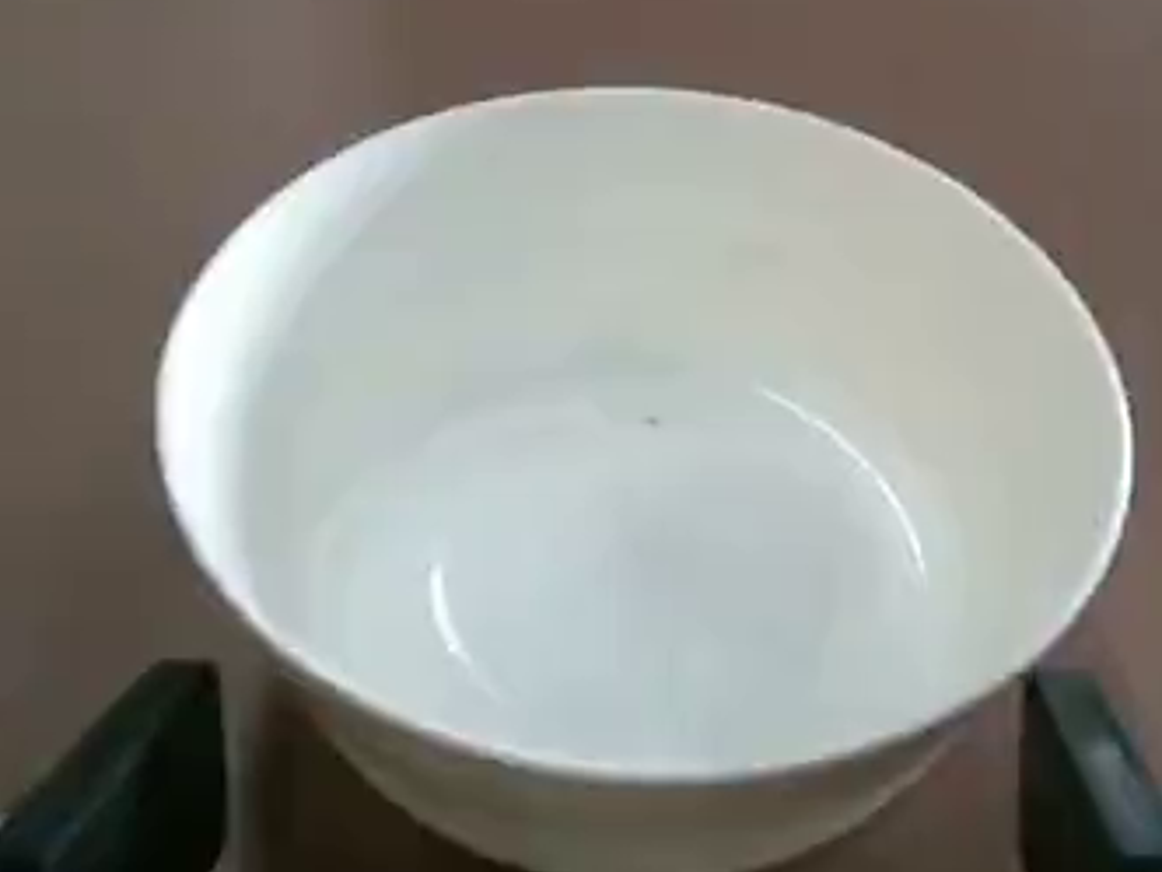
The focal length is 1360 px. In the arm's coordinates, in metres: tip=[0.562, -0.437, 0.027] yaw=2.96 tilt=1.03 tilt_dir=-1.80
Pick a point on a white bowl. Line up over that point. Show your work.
White bowl: at (645, 474)
Spot straight below the gripper: (624, 816)
Gap right in the image ~ 0.000 m
Gap up in the image ~ 0.053 m
Image right, in the arm's axes = (cos(yaw), sin(yaw)) = (cos(2.96), sin(2.96)) = (-0.984, 0.181)
Image up, in the arm's axes = (-sin(yaw), cos(yaw)) = (-0.181, -0.984)
Move = gap right * image right + gap up * image up = 0.000 * (-0.984, 0.181) + 0.053 * (-0.181, -0.984) = (-0.010, -0.052) m
Goal = tip + move = (0.562, -0.437) + (-0.010, -0.052) = (0.552, -0.489) m
Length of the move = sqrt((-0.010)**2 + (-0.052)**2) = 0.053 m
Lined up before moving (within 0.02 m)? 0.053 >= 0.02, so no
